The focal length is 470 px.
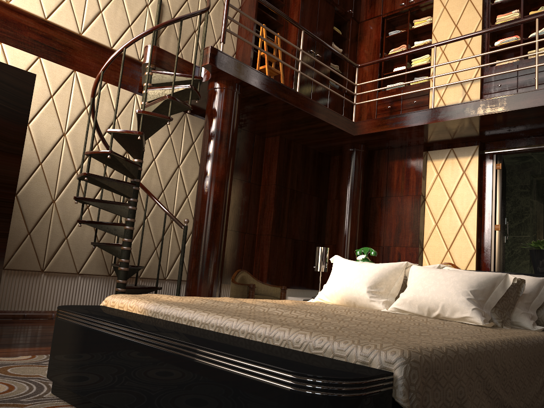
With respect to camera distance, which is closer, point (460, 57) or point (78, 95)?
point (78, 95)

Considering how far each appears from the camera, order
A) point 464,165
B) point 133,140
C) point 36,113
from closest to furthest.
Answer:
point 133,140
point 36,113
point 464,165

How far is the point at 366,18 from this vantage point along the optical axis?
21.8ft

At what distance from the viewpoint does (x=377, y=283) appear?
8.28ft

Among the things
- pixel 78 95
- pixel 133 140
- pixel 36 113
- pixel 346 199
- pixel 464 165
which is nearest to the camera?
pixel 133 140

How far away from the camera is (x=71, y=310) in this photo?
68.9 inches

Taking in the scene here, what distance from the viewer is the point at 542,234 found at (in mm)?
6362

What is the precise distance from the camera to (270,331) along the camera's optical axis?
1390mm

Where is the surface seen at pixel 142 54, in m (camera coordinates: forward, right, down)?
(4.66, -1.28, -1.48)

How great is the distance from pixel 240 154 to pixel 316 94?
51.5 inches

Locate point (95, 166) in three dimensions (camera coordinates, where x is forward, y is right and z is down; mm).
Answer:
(4259, -1597, -343)

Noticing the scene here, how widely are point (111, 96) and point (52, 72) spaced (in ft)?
1.81

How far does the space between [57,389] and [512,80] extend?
5.24m

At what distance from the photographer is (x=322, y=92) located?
20.0 ft

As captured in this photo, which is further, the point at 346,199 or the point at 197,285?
the point at 346,199

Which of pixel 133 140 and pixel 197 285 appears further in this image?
pixel 197 285

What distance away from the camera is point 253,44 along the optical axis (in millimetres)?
4367

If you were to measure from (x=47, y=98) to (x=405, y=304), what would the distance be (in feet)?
11.0

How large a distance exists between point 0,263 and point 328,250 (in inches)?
83.0

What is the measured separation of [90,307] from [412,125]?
13.1 feet

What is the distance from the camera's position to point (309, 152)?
6.15 metres

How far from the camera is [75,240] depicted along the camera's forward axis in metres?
4.10

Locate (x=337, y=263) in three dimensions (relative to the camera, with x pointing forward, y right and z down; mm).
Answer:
(2776, 387, 349)
